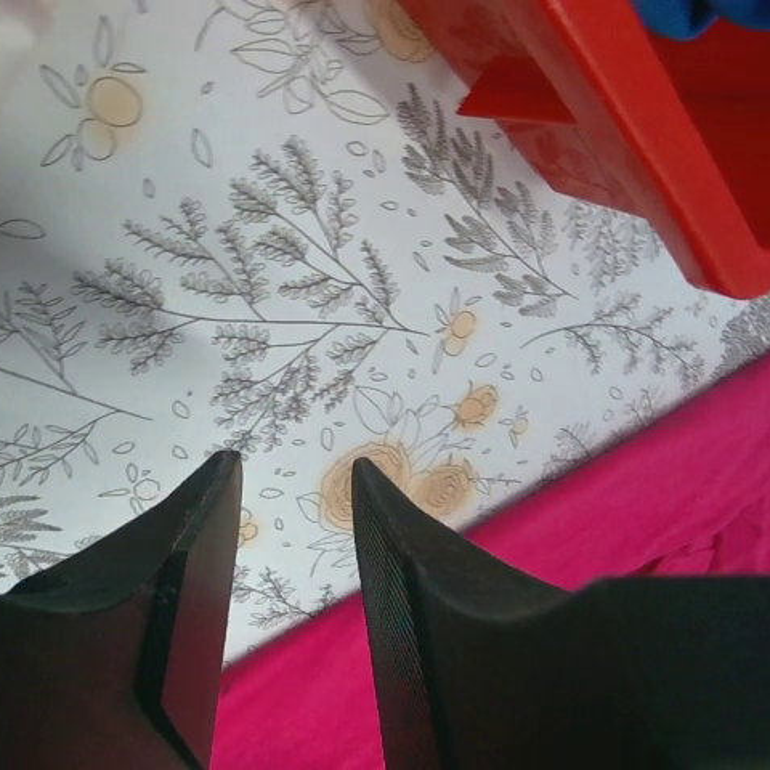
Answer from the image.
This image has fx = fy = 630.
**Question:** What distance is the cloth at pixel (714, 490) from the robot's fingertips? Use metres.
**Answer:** Something like 0.296 m.

